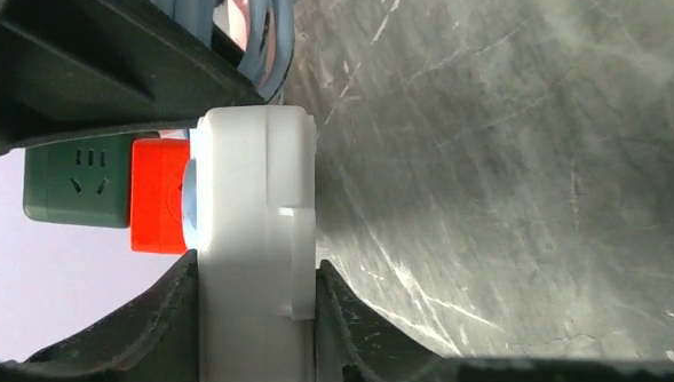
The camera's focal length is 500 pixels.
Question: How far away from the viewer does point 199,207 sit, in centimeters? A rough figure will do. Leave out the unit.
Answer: 13

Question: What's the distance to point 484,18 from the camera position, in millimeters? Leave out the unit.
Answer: 170

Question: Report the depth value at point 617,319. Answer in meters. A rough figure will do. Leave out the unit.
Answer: 0.14

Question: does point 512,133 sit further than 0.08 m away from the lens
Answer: yes

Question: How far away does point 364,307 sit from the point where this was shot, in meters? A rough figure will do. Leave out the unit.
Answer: 0.10

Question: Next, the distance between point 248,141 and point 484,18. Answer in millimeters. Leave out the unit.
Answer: 95

